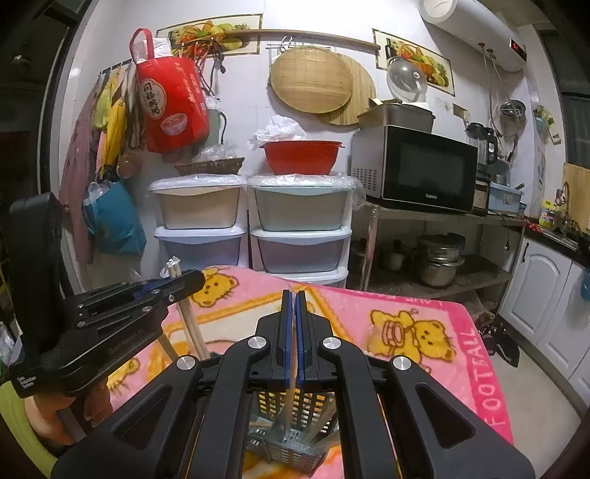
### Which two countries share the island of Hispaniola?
Haiti and the Dominican Republic share it.

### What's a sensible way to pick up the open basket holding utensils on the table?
Grip its sides and keep it upright

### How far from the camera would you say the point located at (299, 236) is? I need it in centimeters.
72.4 cm

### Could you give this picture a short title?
Gripper in a cluttered home kitchen

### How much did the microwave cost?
I can't tell its price from the photo.

